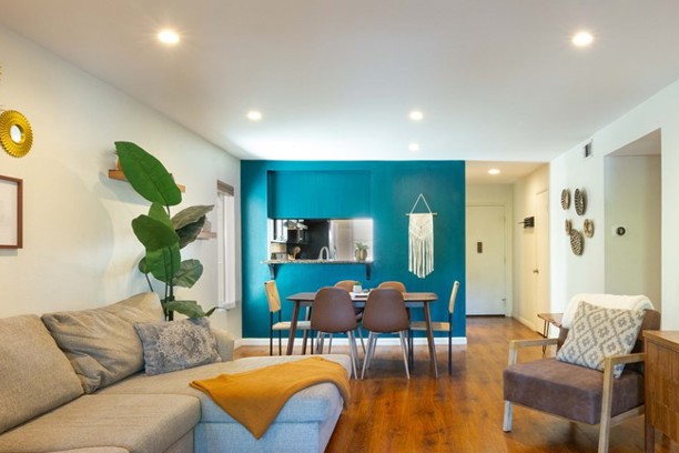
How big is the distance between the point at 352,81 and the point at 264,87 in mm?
687

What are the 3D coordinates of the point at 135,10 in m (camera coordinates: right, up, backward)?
(-1.00, 1.08, -2.70)

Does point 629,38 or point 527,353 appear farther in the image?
point 527,353

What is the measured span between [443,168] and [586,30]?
13.0 feet

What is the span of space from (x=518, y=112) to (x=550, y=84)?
76cm

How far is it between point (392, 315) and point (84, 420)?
285 centimetres

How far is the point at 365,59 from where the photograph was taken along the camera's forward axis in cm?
313

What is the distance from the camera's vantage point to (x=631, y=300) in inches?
117

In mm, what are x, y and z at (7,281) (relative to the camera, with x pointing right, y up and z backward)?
(-1824, -323, -3031)

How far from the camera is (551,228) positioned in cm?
629

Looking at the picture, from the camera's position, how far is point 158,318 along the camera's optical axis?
3.84 m

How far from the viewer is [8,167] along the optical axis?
10.1 ft

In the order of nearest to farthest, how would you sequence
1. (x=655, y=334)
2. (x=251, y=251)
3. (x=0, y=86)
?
(x=655, y=334)
(x=0, y=86)
(x=251, y=251)

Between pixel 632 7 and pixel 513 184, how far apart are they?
6.88 meters

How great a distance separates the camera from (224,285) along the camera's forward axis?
6373 mm

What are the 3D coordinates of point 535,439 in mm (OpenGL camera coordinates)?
(1321, -1431, -2976)

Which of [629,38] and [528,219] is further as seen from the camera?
[528,219]

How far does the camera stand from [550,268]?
630 centimetres

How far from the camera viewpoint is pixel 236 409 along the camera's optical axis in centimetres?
270

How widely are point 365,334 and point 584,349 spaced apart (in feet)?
12.5

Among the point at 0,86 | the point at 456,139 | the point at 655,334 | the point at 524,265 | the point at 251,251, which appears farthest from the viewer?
the point at 524,265

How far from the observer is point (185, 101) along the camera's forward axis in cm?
431

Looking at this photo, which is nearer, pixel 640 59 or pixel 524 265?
pixel 640 59
